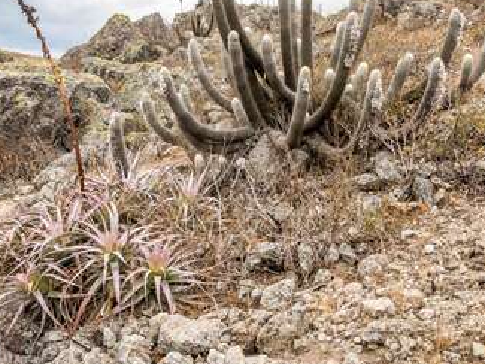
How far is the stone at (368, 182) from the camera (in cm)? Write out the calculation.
Edges: (353, 183), (382, 182)
Real size ≈ 19.7 cm
Size in pixels = √((382 - 353)² + (183 - 182)²) = 29 px
Focal length ≈ 570 px
Distance from the camera = focal length × real size / size in pixels = 570 × 19.7 / 29 = 387.2 cm
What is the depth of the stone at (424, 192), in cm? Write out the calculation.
Edges: (423, 176), (423, 204)
Real size ≈ 17.2 cm
Size in pixels = 204 - 176 = 28 px
Distance from the camera = focal length × real size / size in pixels = 570 × 17.2 / 28 = 350.1 cm
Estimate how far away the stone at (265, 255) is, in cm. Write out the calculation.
Edges: (245, 257), (285, 257)
Real size ≈ 22.5 cm
Size in pixels = 285 - 245 = 40 px
Distance from the camera = focal length × real size / size in pixels = 570 × 22.5 / 40 = 320.6 cm
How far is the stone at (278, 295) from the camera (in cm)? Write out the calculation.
Edges: (259, 302), (297, 287)
Real size ≈ 20.7 cm
Size in pixels = √((297 - 259)² + (302 - 287)²) = 41 px
Distance from the camera = focal length × real size / size in pixels = 570 × 20.7 / 41 = 287.8 cm
